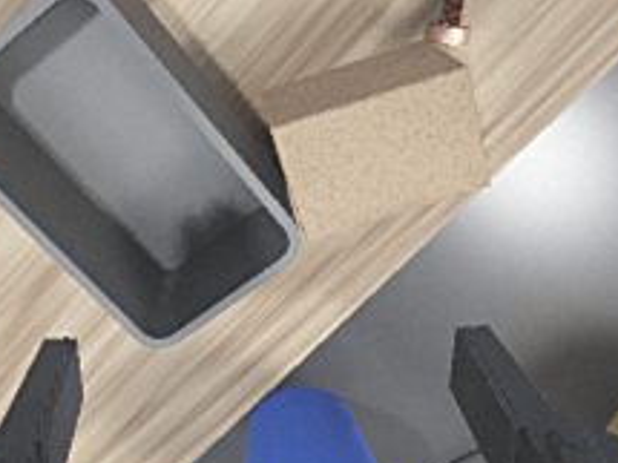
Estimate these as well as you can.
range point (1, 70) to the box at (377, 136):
13.3cm.
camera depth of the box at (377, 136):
22.1cm.
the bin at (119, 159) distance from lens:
25.7cm.
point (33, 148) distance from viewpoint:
24.4cm.
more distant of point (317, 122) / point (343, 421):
Point (343, 421).
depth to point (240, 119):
25.9cm.
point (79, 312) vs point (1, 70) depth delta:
4.9cm.
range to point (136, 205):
26.6cm.
